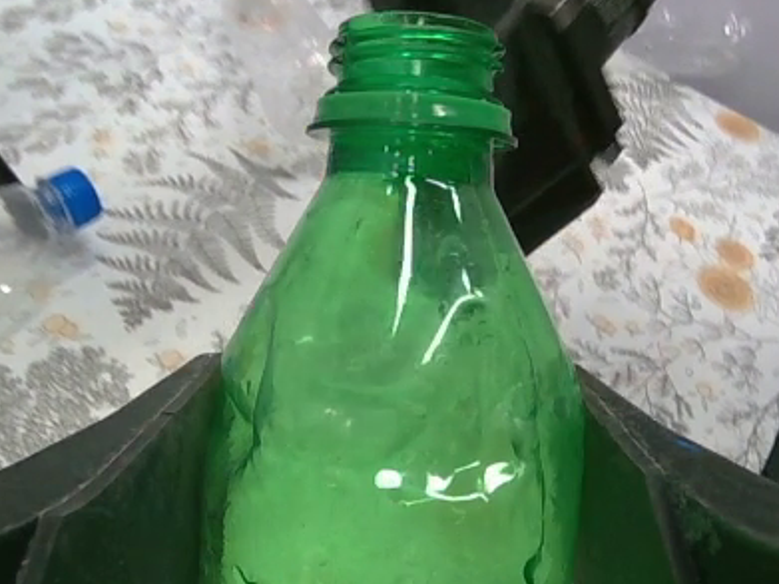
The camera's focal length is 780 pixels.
Q: To make 'the blue cap at (66, 196) is ___ the camera than the bottle at (395, 447)' true, which would you put in the blank, closer to or farther from?
A: farther from
Q: Suppose the bottle at (395, 447) leans over sideways onto the blue cap at (66, 196). Which side of the bottle at (395, 447) should be propped, right or left, camera's view?
A: left
Q: If the arm was aimed at the bottle at (395, 447) but stopped at the blue cap at (66, 196), on which side of its target did it miss, left or right?
A: left
